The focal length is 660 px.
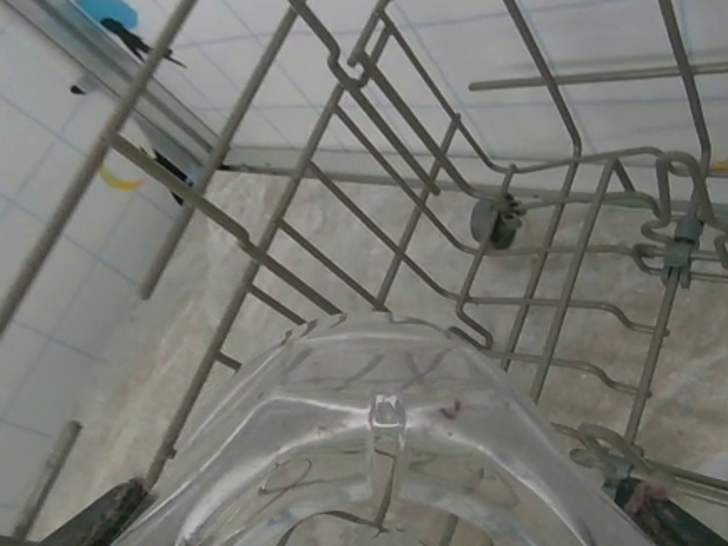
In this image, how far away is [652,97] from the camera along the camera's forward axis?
13.78 inches

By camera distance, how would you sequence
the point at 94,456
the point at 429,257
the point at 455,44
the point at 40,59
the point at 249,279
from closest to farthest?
the point at 249,279, the point at 455,44, the point at 429,257, the point at 94,456, the point at 40,59

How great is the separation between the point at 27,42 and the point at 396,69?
340 millimetres

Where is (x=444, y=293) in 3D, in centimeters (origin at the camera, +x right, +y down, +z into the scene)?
(5.1, 1.3, 40.9)

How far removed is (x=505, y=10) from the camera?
13.46 inches

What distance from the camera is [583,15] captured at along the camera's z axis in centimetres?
32.1

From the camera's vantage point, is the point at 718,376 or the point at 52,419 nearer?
the point at 718,376

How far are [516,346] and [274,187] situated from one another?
0.288m

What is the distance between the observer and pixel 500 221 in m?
0.386

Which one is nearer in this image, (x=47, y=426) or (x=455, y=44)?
(x=455, y=44)

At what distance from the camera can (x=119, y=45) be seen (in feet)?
1.916

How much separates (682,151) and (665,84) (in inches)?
2.12

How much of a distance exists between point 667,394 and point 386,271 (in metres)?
0.199

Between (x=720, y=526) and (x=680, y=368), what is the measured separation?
0.073m

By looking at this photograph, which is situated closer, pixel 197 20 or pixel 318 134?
pixel 318 134

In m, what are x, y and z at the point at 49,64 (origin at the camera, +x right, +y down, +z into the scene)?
(-0.277, -0.183, 0.574)

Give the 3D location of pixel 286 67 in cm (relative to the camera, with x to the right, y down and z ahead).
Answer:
(-5.8, -15.5, 49.4)

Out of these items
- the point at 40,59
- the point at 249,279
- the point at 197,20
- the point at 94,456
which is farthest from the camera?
the point at 40,59

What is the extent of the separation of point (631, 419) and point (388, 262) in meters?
0.198

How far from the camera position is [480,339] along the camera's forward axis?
1.246 feet

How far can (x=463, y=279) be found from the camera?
1.341 ft

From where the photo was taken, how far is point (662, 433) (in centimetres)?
30.0

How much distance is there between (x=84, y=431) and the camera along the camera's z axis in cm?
54.9
